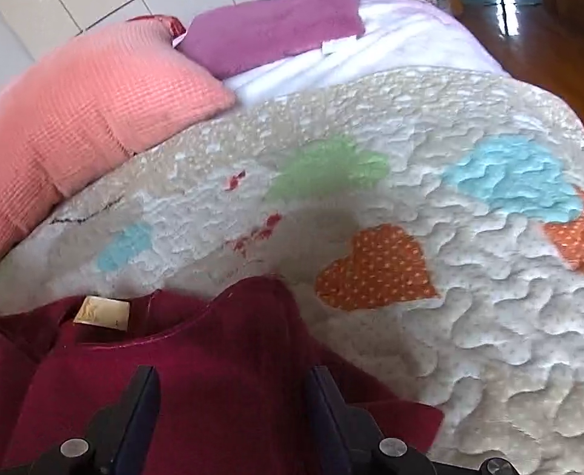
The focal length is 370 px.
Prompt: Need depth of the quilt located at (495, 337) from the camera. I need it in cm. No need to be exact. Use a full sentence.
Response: From where the picture was taken, the quilt located at (495, 337) is about 15 cm away.

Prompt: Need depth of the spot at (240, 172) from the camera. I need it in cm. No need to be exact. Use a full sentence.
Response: From where the picture was taken, the spot at (240, 172) is about 31 cm away.

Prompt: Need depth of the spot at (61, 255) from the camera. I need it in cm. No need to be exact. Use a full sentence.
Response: From where the picture was taken, the spot at (61, 255) is about 33 cm away.

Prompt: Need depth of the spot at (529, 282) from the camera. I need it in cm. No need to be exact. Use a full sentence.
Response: From where the picture was taken, the spot at (529, 282) is about 16 cm away.

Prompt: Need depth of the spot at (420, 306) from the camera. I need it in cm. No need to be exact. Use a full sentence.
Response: From where the picture was taken, the spot at (420, 306) is about 17 cm away.

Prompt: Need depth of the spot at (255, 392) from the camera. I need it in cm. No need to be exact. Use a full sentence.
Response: From where the picture was taken, the spot at (255, 392) is about 14 cm away.

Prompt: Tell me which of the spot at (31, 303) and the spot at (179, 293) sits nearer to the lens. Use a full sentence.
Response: Comparing how far the spot at (31, 303) and the spot at (179, 293) are from the camera, the nearer is the spot at (179, 293).

